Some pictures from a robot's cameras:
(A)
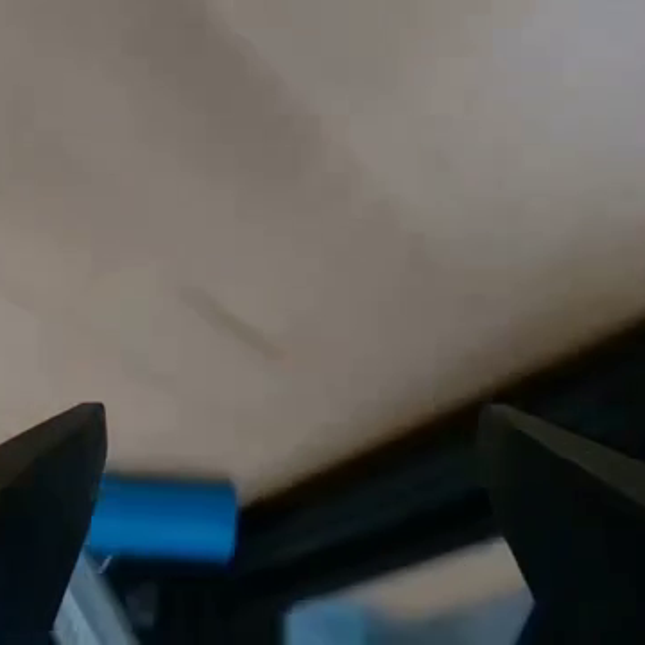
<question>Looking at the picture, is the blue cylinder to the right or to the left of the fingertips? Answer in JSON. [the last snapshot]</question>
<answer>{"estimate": "left"}</answer>
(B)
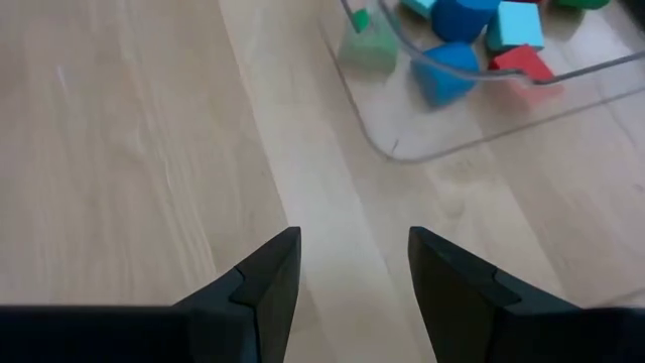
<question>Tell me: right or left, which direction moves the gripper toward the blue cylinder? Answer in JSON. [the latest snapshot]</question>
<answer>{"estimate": "right"}</answer>
